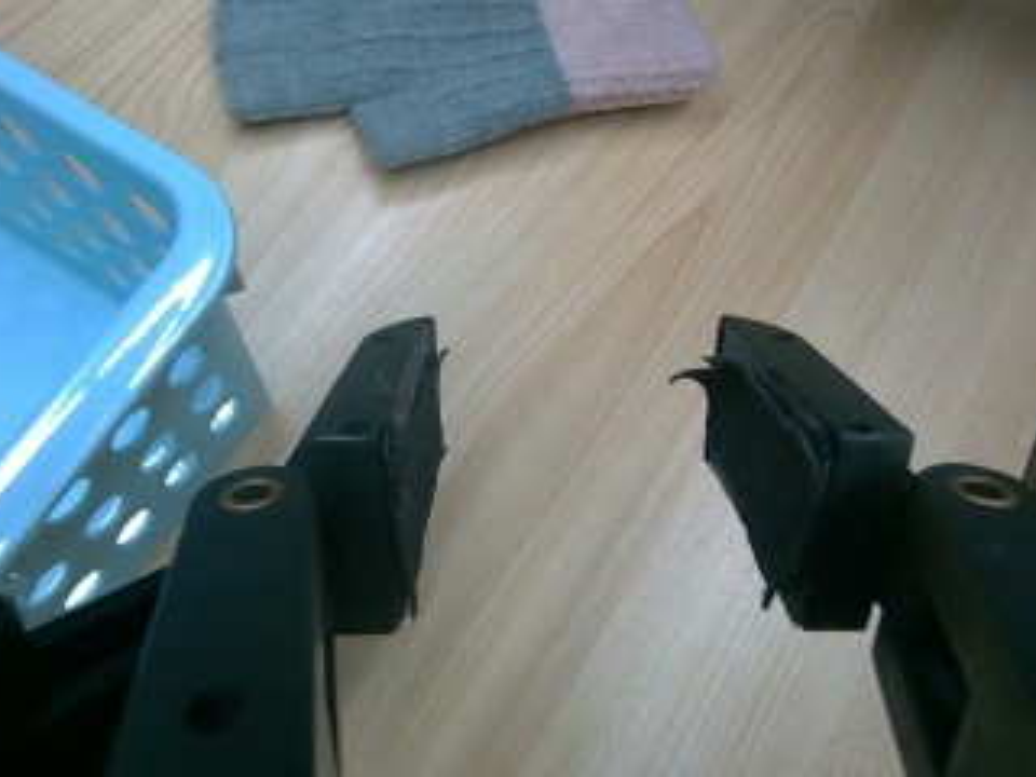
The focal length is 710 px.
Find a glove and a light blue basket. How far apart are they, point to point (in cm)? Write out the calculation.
Glove: pixel (448, 72), depth ≈ 22.5 cm
Light blue basket: pixel (56, 399), depth ≈ 9.7 cm
Difference across the image ≈ 11.0 cm
Depth difference = 22.5 − 9.7 = 12.8 cm
Total distance = √(difference across the image² + depth difference²) = √(11.0² + 12.8²) = 16.9 cm
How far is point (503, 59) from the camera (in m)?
0.229
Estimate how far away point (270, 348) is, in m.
0.191
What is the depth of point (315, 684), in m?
0.054
